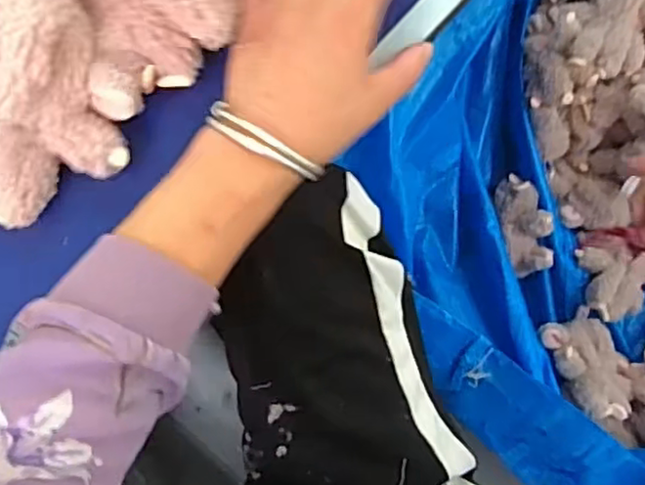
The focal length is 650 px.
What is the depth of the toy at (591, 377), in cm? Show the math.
Opposite edges: (539, 329), (644, 433)
True size ≈ 18.6 cm
Size in pixels = √((644 - 539)² + (433 - 329)²) = 148 px
Distance = focal length × true size / size in pixels = 650 × 18.6 / 148 = 81.7 cm
